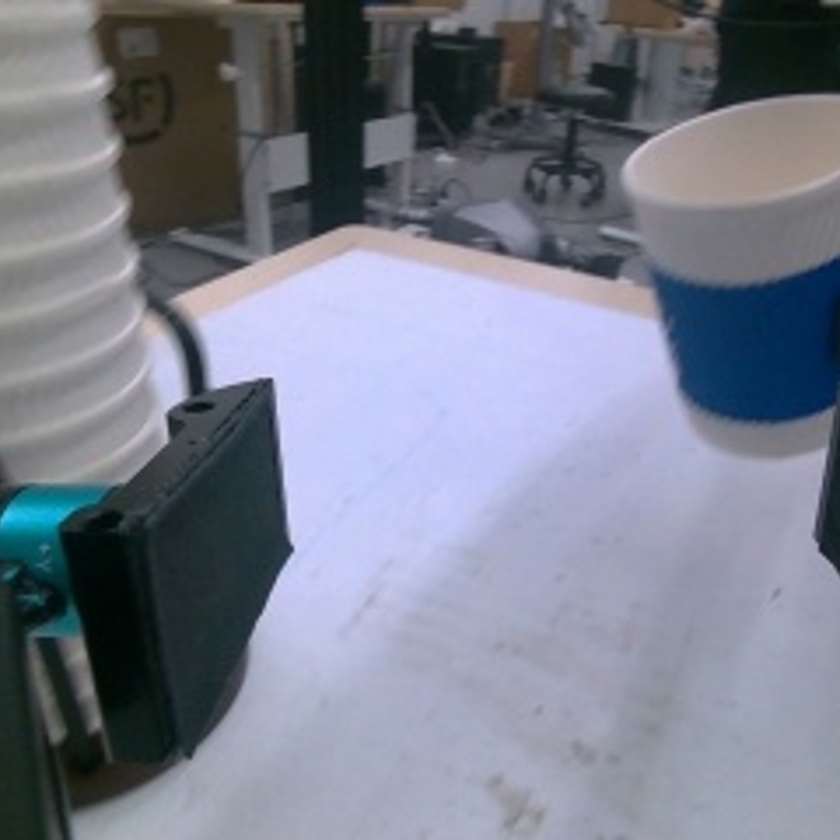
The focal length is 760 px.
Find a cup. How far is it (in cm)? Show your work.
Position in the image: (729, 166)
Opposite edges: (709, 439), (778, 100)
Apparent size = √((778 - 709)² + (439 - 100)²) = 346 px
Physical size ≈ 10.8 cm
Distance from the camera = focal length × physical size / apparent size = 760 × 10.8 / 346 = 23.7 cm
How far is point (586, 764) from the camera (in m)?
0.25
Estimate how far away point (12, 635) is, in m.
0.06
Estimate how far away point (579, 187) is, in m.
3.37
